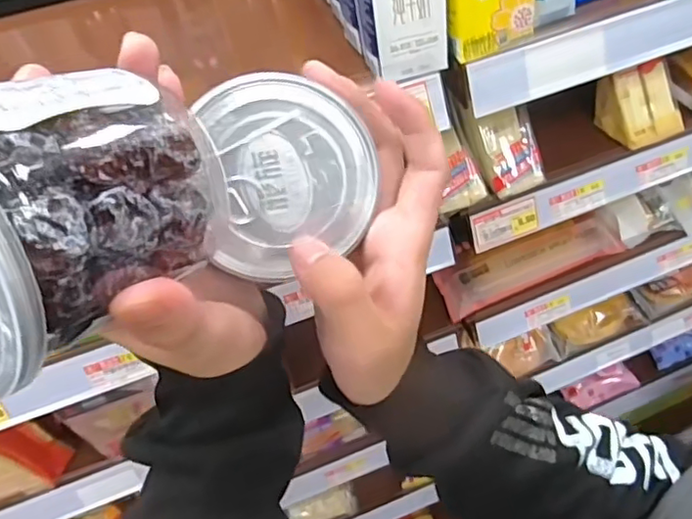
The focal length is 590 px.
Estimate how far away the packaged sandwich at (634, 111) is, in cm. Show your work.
Opposite edges: (594, 123), (674, 96)
Real size ≈ 8.7 cm
Size in pixels = √((674 − 594)² + (123 − 96)²) = 84 px
Distance = focal length × real size / size in pixels = 590 × 8.7 / 84 = 61.1 cm
